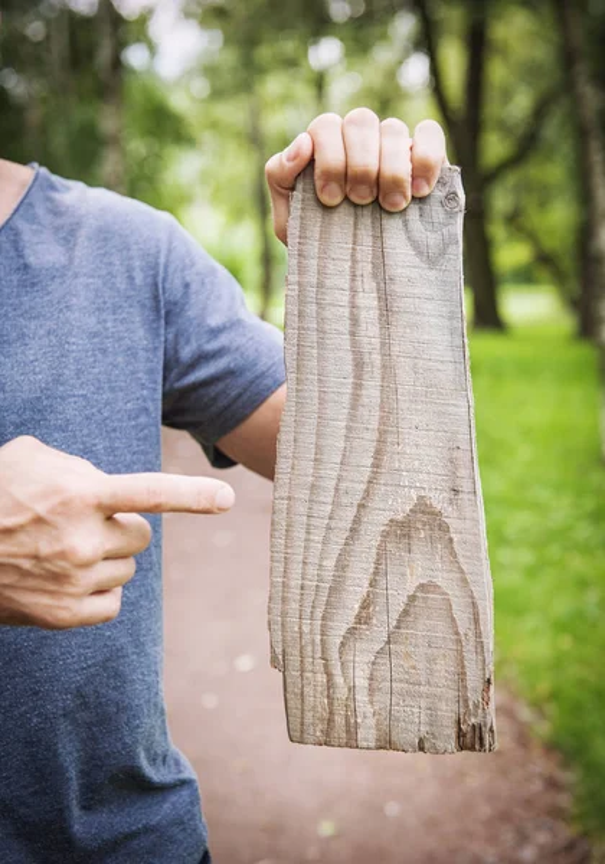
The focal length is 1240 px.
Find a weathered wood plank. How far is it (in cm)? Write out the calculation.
Position in the image: (382, 483)
Endpoints: (373, 206), (386, 746)
Size in pixels = sqrt((386 - 373)^2 + (746 - 206)^2) = 540 px
True size ≈ 29.5 cm
Distance from the camera = focal length * true size / size in pixels = 1240 * 29.5 / 540 = 67.7 cm
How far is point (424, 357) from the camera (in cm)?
67.7
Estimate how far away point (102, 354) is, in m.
0.808
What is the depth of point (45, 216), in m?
0.836
